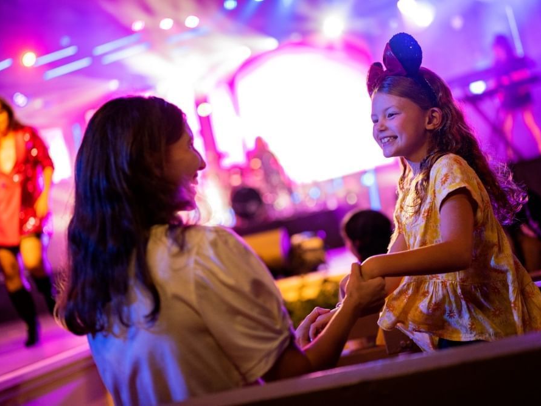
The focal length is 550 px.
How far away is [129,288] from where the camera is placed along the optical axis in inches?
39.1

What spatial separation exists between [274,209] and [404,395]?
7300mm

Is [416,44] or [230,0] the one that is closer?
[416,44]

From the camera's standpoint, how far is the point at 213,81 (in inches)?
376

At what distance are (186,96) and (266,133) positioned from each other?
1.60 meters

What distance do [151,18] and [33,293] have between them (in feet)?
12.7

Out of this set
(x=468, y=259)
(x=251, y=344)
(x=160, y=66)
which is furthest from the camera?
(x=160, y=66)

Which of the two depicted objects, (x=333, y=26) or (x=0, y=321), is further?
(x=333, y=26)

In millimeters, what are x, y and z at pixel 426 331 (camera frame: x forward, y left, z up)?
(1360, -387, -318)

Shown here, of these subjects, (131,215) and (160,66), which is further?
(160,66)

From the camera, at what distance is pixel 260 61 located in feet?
30.3

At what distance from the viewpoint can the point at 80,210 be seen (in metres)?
1.08

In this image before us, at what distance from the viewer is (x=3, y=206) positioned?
3.59 metres

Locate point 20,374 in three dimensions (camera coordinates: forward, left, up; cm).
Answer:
(279, 126, -87)

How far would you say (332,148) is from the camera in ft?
28.0

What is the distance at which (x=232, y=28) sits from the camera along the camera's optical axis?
27.5 ft

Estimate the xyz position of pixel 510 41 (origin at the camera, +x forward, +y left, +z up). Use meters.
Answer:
(7.45, -3.25, 2.19)

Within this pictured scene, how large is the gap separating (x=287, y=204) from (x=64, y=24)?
3815mm

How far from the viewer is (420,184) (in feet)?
4.58

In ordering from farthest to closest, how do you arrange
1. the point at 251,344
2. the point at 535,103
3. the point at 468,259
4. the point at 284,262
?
1. the point at 535,103
2. the point at 284,262
3. the point at 468,259
4. the point at 251,344

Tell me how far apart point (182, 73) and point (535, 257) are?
297 inches

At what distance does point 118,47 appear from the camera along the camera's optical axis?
8.01 meters

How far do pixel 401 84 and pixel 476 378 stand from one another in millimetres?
859
